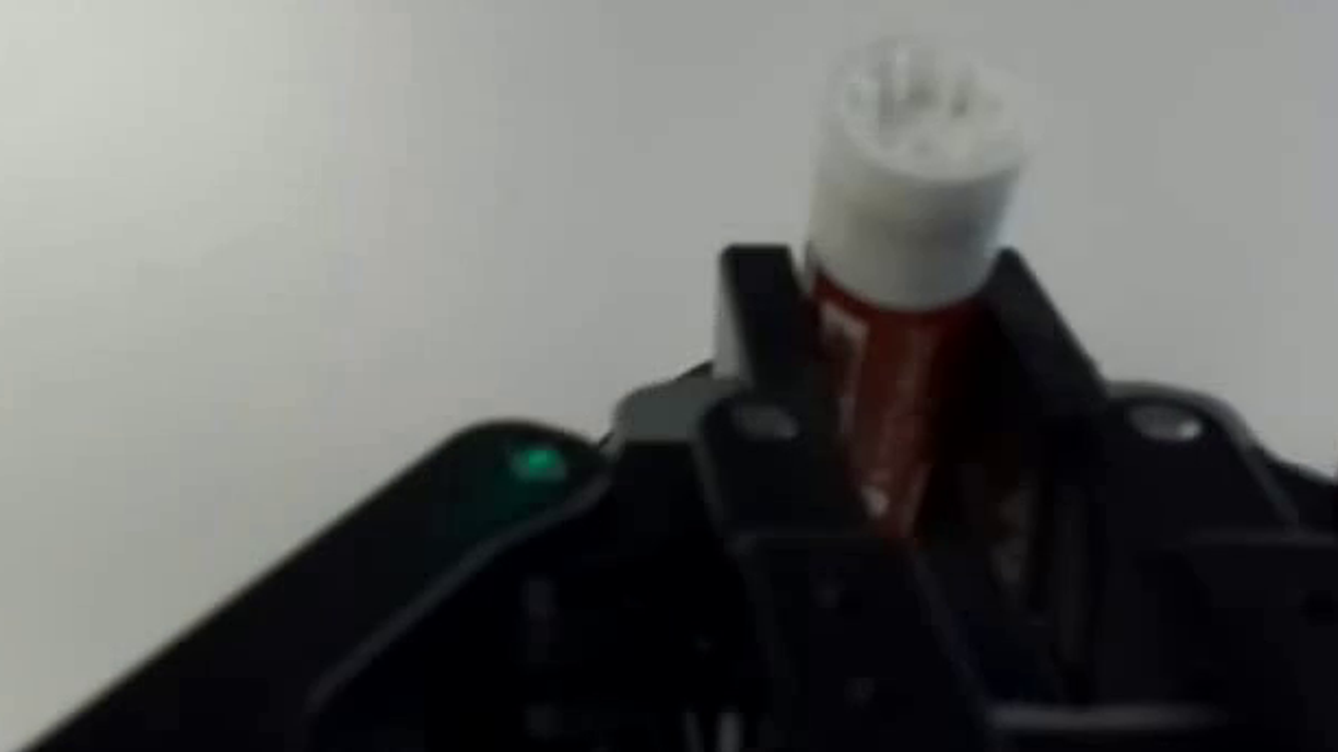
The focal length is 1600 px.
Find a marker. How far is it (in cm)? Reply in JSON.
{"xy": [919, 130], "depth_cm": 14.5}
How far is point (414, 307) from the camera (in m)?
0.32
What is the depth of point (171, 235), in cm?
32.8
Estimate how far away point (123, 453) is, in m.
0.32
